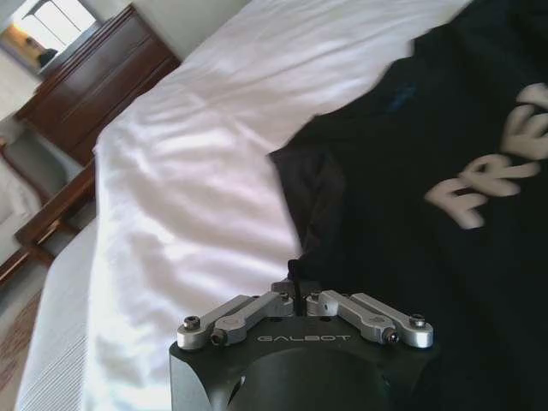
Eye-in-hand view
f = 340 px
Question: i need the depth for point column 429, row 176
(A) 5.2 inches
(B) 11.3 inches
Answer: (B)

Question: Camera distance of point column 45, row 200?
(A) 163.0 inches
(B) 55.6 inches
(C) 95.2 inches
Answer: (C)

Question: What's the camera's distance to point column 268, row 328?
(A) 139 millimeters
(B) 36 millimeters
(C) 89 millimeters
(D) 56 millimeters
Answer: (A)

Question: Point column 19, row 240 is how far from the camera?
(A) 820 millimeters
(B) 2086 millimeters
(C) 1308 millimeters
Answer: (C)

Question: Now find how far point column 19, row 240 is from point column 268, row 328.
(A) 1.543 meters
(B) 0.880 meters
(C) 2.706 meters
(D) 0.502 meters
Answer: (A)

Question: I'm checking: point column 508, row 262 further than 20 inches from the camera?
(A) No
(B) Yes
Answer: (A)

